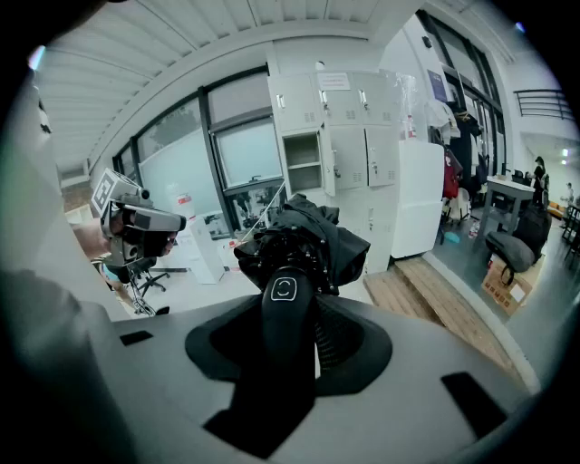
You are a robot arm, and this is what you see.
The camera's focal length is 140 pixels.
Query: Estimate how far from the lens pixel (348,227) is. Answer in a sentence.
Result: Seen from the camera, pixel (348,227) lies at a depth of 1050 millimetres.
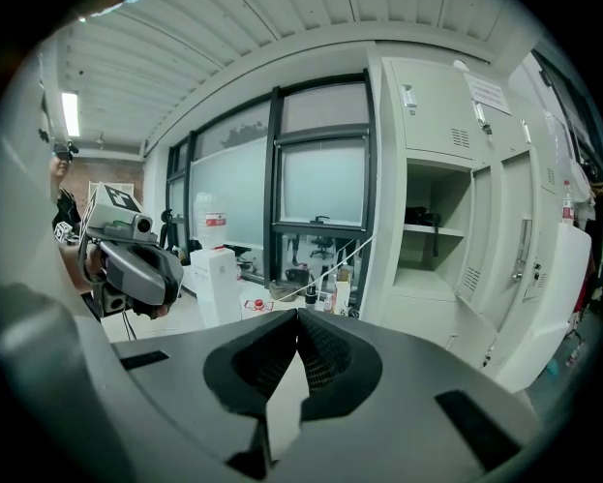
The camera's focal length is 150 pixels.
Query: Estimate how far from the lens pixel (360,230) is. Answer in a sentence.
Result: Seen from the camera, pixel (360,230) lies at a depth of 1092 millimetres.
